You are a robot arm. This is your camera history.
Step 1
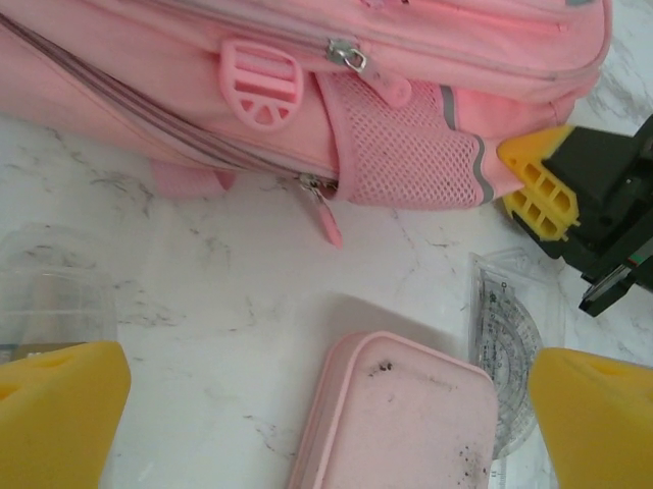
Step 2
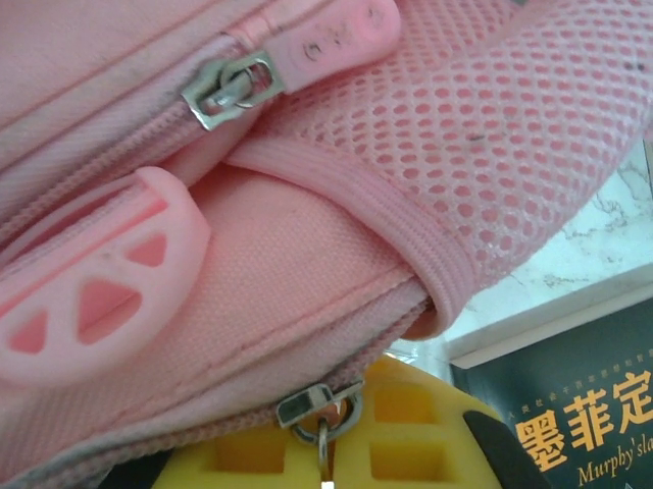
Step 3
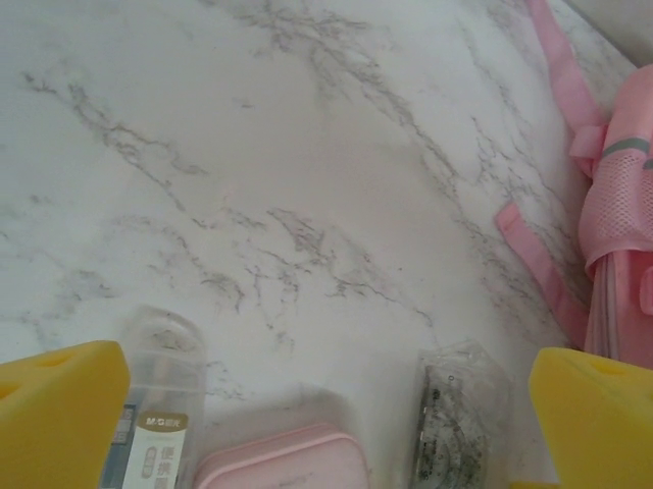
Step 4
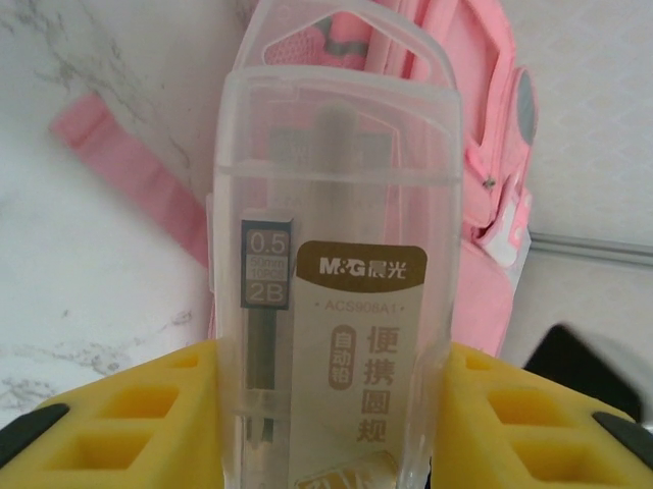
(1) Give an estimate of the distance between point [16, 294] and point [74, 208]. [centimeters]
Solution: 4.5 centimeters.
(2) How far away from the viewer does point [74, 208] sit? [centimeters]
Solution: 18.7 centimeters.
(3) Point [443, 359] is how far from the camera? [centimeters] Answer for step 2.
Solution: 18.5 centimeters.
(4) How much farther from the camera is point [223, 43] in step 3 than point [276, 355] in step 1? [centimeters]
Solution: 5.9 centimeters.
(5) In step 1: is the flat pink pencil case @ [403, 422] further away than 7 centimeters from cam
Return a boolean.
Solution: True
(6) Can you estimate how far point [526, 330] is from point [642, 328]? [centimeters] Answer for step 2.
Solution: 6.4 centimeters.
